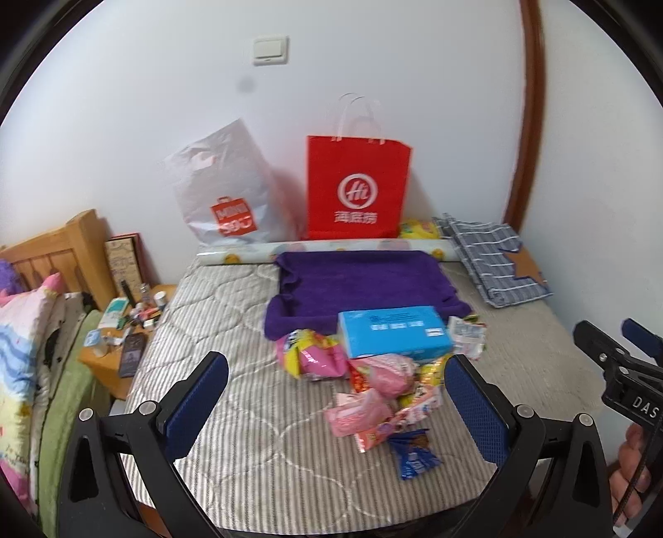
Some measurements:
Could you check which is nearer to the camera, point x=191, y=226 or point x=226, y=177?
point x=226, y=177
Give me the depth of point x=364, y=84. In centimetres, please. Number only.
50.4
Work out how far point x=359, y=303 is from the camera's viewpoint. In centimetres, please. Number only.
47.2
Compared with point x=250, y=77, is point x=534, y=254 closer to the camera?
No
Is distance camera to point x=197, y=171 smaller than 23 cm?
No
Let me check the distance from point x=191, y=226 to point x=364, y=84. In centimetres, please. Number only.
56.0
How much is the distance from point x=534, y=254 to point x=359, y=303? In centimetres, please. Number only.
65.5
